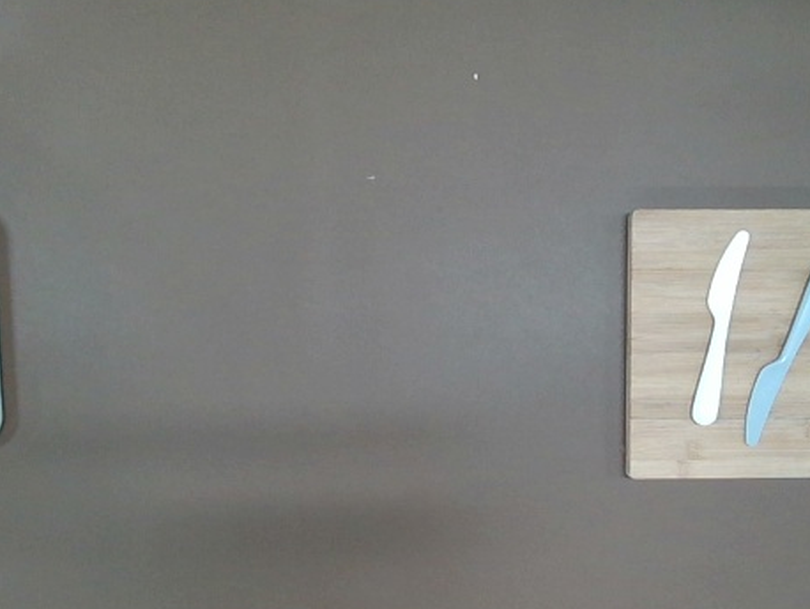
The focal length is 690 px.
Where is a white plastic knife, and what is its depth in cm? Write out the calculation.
Pixel: (722, 287)
Edges: (700, 424), (733, 236)
Span in the image = sqrt((733 - 700)^2 + (424 - 236)^2) = 191 px
Physical span ≈ 16.8 cm
Depth = focal length * physical span / span in the image = 690 * 16.8 / 191 = 60.7 cm
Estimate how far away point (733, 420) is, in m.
0.611
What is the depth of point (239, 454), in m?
0.621
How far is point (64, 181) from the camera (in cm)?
60.0
